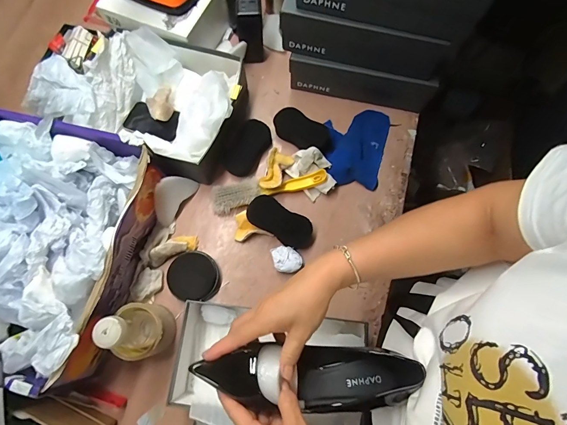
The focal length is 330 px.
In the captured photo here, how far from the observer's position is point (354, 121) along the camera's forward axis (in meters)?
0.724

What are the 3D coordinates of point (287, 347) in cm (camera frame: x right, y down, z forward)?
(0.4, 14.8, 36.4)

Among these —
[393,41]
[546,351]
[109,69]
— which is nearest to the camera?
[546,351]

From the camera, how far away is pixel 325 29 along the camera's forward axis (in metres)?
0.597

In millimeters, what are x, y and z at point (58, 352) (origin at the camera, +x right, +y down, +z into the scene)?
(-284, 176, 416)

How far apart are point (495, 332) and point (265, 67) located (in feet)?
2.312

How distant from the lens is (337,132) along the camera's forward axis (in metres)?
0.717

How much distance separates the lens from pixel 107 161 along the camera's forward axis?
57.3 centimetres

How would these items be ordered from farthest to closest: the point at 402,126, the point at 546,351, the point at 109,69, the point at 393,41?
the point at 402,126 > the point at 109,69 > the point at 393,41 > the point at 546,351

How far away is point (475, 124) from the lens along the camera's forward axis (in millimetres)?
1085

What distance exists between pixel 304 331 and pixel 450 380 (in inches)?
5.67

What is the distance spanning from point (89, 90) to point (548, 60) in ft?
3.595

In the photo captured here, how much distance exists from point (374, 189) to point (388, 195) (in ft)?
0.099

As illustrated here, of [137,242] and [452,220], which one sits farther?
[137,242]

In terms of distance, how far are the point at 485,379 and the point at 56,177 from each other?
622 mm

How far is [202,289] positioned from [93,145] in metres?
0.311

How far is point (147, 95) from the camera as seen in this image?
0.696 meters

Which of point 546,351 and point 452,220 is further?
point 452,220

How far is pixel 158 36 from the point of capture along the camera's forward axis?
2.216 feet

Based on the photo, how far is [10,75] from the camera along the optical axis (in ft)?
2.747

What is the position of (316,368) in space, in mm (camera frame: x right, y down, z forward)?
(39, 189, 403)

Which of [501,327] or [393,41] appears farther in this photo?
[393,41]

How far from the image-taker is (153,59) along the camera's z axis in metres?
0.680
